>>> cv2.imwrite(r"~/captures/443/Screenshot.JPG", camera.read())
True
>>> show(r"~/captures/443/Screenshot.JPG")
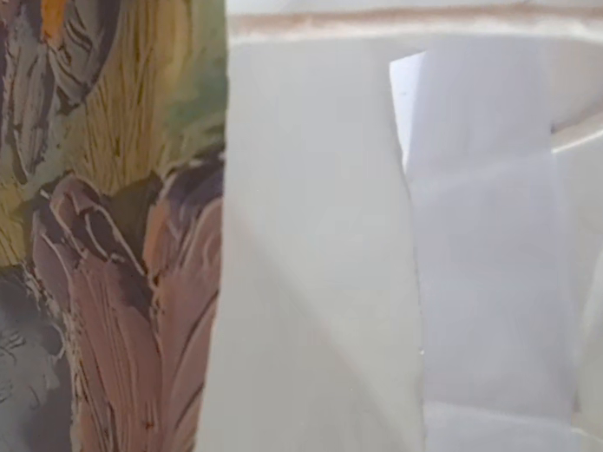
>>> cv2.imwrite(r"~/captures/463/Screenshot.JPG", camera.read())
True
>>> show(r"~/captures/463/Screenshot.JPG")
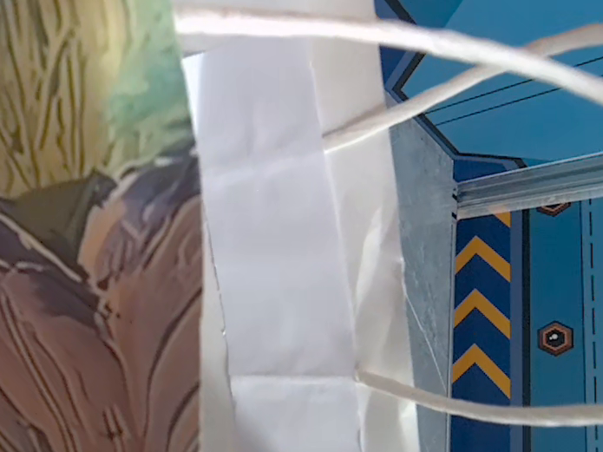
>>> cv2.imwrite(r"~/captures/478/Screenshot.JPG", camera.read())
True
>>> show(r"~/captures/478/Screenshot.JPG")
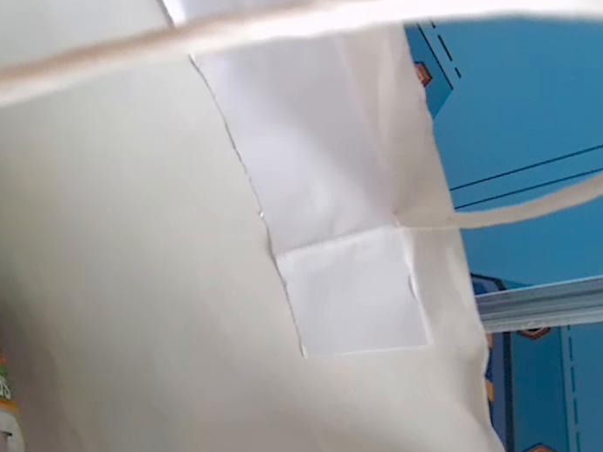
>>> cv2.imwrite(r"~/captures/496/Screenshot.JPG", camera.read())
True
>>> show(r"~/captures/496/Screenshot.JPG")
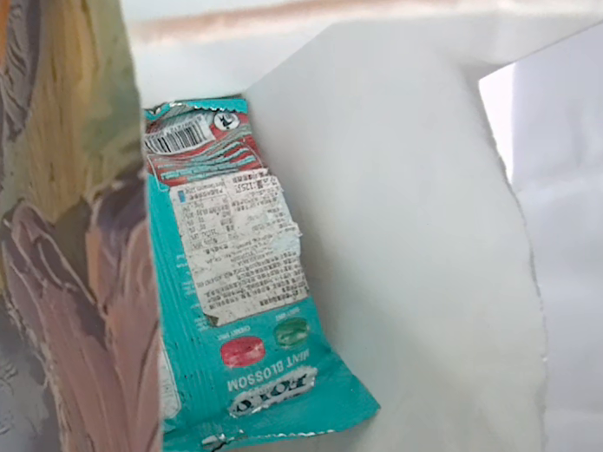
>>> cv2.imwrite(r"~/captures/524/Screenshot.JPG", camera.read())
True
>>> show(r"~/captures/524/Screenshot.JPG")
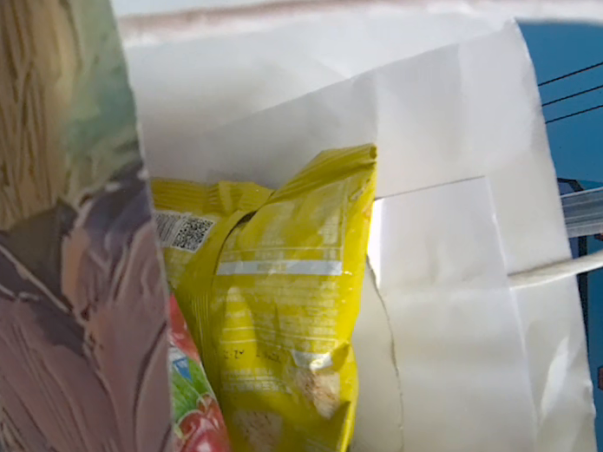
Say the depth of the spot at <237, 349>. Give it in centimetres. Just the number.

21.7

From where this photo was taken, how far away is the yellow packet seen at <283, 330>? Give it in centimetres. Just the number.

20.9

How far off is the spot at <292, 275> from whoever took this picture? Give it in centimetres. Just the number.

20.7

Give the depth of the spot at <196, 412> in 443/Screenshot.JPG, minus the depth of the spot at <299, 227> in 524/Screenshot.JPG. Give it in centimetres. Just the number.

-13.1

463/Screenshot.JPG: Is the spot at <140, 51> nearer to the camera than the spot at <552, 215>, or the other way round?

spot at <140, 51>

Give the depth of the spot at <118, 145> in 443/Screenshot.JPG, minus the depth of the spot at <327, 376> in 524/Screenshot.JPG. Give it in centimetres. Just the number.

-12.1

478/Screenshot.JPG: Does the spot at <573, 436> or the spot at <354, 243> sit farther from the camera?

spot at <573, 436>

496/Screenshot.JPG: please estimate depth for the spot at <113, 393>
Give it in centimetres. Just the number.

8.3

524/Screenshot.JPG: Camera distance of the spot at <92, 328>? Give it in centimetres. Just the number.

7.5

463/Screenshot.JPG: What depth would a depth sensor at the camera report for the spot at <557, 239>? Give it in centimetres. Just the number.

103.7

